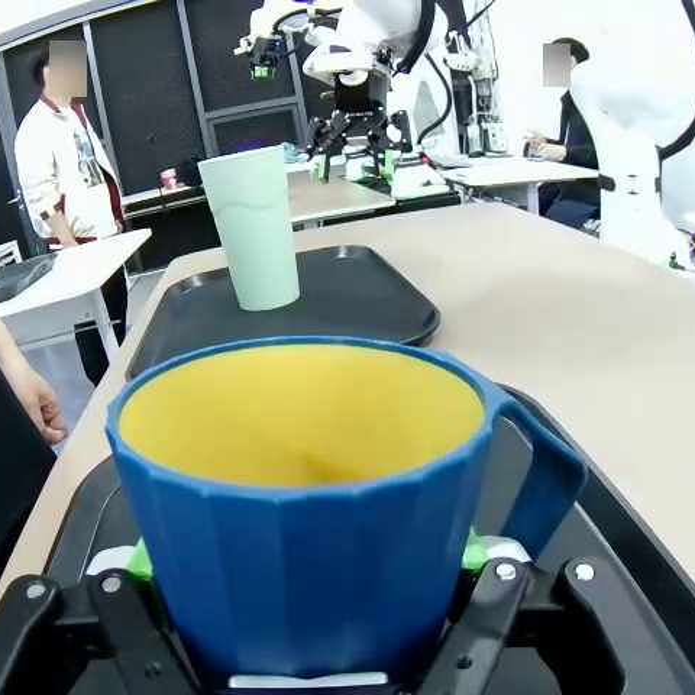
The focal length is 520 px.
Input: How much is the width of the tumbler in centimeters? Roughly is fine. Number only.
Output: 7
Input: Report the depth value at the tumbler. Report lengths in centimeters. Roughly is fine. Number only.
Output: 49
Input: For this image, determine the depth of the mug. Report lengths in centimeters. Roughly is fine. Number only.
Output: 7
